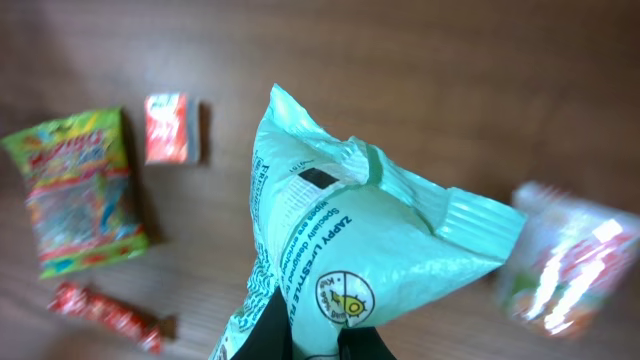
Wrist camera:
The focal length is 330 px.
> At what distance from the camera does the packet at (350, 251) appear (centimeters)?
7.1 centimetres.
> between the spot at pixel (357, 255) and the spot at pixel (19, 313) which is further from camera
The spot at pixel (19, 313).
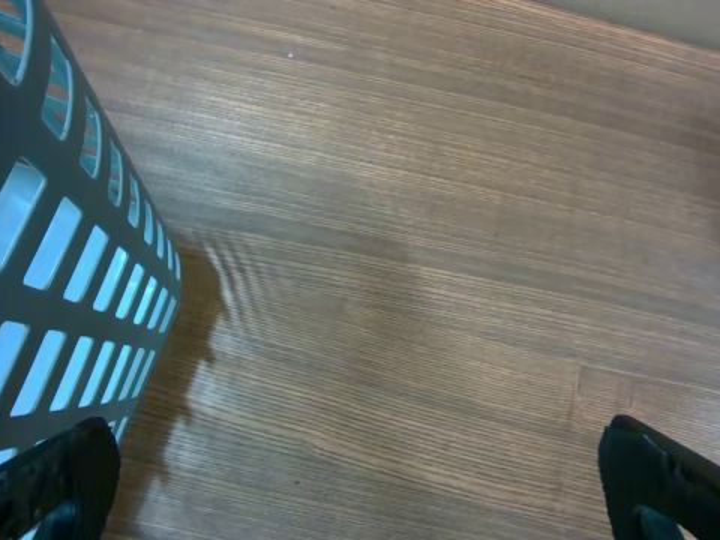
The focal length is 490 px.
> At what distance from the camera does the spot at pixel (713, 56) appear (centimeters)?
39.5 centimetres.
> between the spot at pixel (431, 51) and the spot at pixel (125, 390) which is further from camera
The spot at pixel (431, 51).
